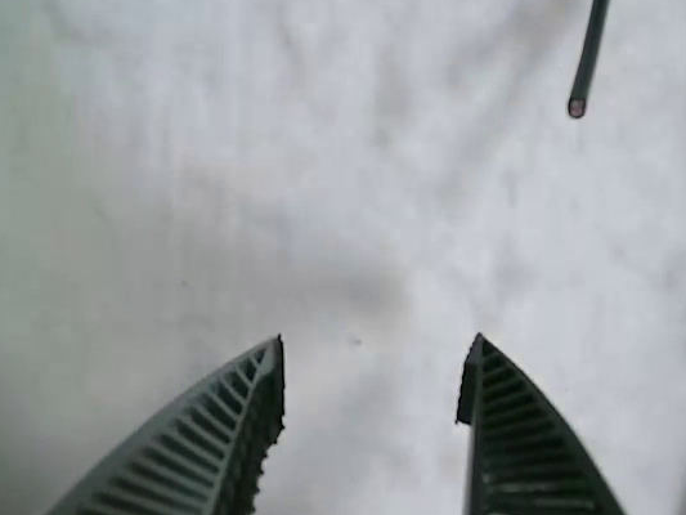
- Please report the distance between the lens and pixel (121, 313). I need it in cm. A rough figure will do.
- 14 cm
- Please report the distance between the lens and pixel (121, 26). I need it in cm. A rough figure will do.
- 13 cm
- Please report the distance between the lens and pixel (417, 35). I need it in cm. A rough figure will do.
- 12 cm
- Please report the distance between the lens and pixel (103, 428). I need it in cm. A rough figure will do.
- 14 cm
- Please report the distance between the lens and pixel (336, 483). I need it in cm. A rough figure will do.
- 15 cm
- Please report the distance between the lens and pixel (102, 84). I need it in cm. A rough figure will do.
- 13 cm
